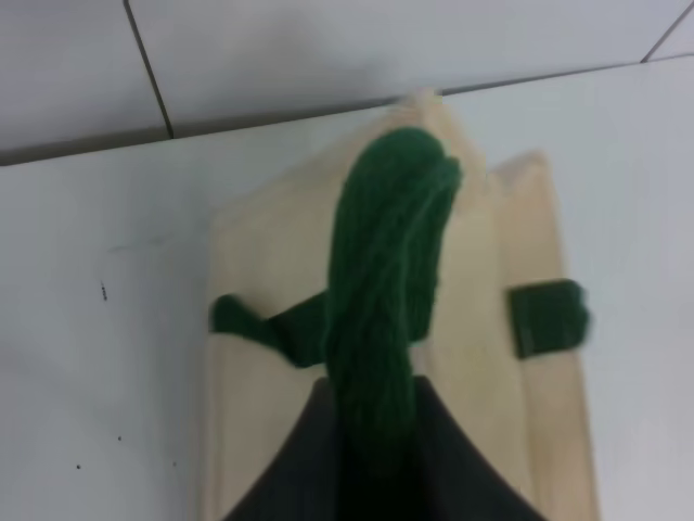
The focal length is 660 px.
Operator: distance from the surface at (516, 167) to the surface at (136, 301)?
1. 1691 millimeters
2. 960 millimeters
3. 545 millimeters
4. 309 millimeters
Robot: 4
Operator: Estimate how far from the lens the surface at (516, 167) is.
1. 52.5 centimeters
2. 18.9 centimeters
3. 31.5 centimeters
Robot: 1
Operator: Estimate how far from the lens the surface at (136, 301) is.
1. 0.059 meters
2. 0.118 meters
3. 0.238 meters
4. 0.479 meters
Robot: 4
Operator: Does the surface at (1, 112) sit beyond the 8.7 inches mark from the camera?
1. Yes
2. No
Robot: 1
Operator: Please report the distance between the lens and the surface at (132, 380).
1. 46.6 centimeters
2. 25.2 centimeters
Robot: 1
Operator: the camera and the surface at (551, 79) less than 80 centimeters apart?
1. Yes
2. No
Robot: 1
